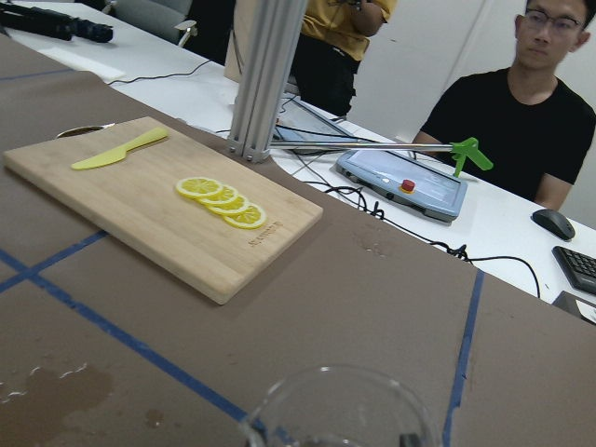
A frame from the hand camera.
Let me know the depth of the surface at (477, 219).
About 101.1 centimetres.
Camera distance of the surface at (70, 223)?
About 46.5 centimetres.
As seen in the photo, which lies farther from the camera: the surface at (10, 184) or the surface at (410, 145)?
The surface at (410, 145).
